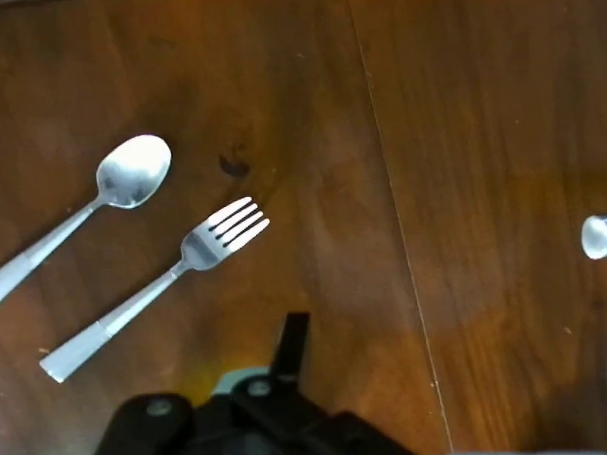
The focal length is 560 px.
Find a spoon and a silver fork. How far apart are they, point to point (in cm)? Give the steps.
Spoon: at (133, 167), depth ≈ 34.4 cm
Silver fork: at (218, 237), depth ≈ 37.4 cm
Difference in the image plane ≈ 6.1 cm
Depth difference = 37.4 − 34.4 = 3.0 cm
Distance = √(difference in the image plane² + depth difference²) = √(6.1² + 3.0²) = 6.8 cm
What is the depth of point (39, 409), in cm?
38.4
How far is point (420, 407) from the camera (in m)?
0.432
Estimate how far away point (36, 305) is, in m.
0.366
